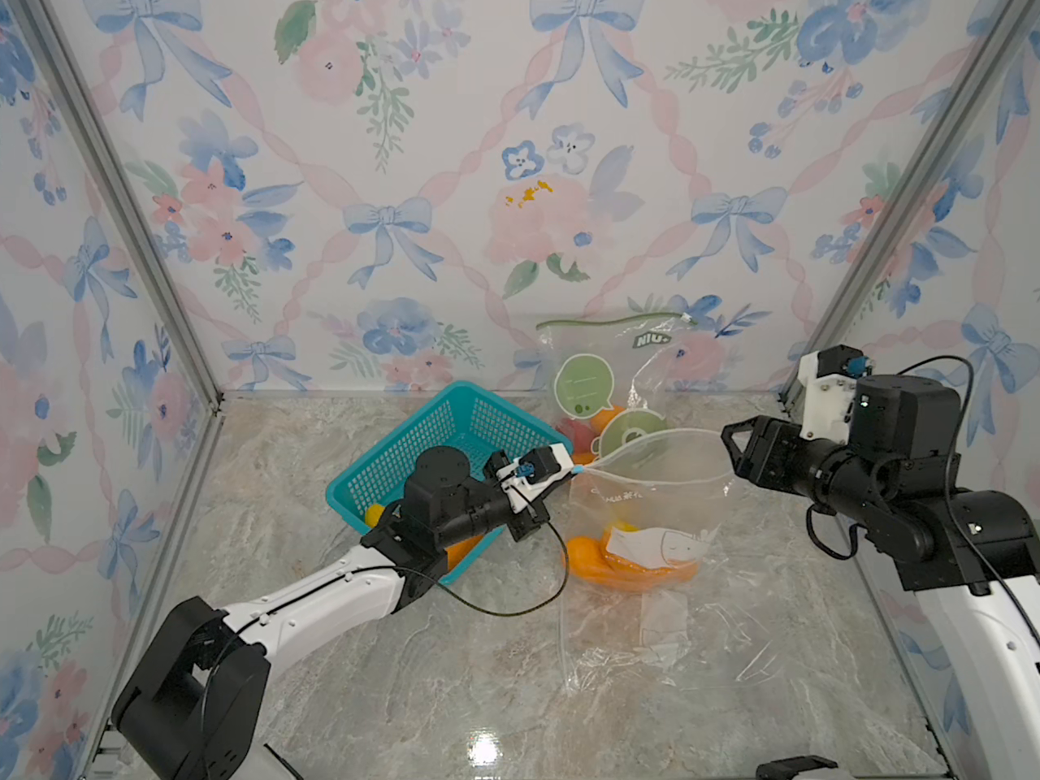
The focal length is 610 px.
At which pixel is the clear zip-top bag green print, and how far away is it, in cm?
(594, 366), 97.5 cm
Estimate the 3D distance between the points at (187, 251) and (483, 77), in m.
0.557
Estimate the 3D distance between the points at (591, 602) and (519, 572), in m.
0.123
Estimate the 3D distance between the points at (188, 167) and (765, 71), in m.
0.832
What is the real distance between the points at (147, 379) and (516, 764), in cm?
85.4
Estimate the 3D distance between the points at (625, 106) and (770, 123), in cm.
21.5
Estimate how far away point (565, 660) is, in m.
0.877
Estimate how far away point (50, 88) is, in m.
0.791
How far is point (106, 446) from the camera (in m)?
0.917
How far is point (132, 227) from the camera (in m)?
0.949
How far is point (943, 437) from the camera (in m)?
0.456
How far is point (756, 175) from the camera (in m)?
0.928
